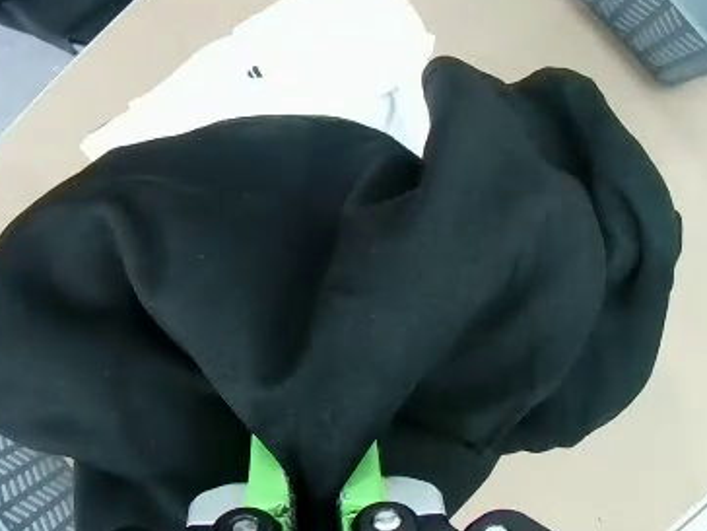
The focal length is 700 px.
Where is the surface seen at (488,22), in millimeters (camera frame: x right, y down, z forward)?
(100, -176, 485)

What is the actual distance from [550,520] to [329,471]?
1.443 ft

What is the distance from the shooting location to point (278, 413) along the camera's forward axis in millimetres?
127

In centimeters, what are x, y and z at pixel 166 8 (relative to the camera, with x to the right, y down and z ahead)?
(-14.4, -19.8, 50.4)

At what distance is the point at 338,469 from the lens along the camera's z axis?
0.418 ft

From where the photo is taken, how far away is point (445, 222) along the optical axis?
0.441 feet

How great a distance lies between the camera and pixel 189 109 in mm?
357

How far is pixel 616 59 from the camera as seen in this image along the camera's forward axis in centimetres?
47.9

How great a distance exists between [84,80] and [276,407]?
18.37 inches

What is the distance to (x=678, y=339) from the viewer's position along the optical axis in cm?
49.0

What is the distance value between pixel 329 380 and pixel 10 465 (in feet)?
1.44

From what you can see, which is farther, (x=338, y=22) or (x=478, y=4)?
(x=478, y=4)

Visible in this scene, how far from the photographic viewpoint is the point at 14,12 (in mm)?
662

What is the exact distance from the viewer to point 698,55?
383mm

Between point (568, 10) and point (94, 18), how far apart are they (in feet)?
1.75

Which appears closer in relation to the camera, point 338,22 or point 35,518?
point 338,22

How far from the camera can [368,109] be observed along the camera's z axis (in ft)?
1.14

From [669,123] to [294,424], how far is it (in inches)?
17.73

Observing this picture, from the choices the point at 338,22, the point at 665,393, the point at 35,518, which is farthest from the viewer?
the point at 665,393

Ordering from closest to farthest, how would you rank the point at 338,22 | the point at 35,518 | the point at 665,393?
the point at 338,22 < the point at 35,518 < the point at 665,393

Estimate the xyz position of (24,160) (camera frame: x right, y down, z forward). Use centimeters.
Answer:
(-26.7, -8.3, 52.1)

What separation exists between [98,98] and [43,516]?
0.32m

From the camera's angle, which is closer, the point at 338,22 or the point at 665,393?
the point at 338,22
